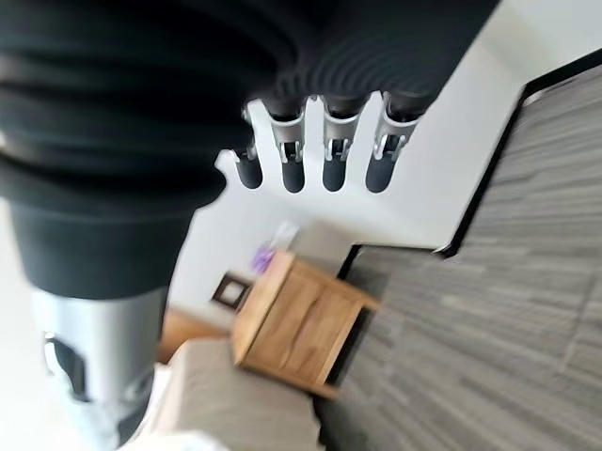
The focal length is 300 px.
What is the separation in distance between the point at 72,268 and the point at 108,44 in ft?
0.140

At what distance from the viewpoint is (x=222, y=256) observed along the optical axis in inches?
50.78

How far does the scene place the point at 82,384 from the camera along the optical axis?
0.238ft

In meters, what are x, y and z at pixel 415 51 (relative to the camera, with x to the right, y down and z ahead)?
(0.029, -0.043, 0.068)

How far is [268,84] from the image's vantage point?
0.065 metres

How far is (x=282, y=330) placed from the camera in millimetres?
1013

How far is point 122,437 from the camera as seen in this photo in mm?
93

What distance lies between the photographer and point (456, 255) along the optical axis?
0.933 meters

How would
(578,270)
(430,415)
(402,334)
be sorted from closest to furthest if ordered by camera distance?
(578,270) < (430,415) < (402,334)

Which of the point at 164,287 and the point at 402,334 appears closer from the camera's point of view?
the point at 164,287

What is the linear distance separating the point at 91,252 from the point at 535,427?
795 millimetres

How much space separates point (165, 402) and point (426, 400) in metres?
0.689

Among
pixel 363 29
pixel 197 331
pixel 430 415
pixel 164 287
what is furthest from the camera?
pixel 197 331

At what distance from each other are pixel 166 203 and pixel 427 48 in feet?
0.222

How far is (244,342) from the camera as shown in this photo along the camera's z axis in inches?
40.20

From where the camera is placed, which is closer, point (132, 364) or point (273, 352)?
point (132, 364)

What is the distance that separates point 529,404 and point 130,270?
0.799 m

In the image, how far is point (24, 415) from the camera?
3.619ft

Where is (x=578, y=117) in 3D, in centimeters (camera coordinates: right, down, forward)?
(79.2, -33.2, 79.6)

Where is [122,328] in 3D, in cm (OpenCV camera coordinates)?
(-3.9, 2.1, 7.1)

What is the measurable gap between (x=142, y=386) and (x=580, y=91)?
1.238 metres

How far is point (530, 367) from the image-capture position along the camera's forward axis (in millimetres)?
614
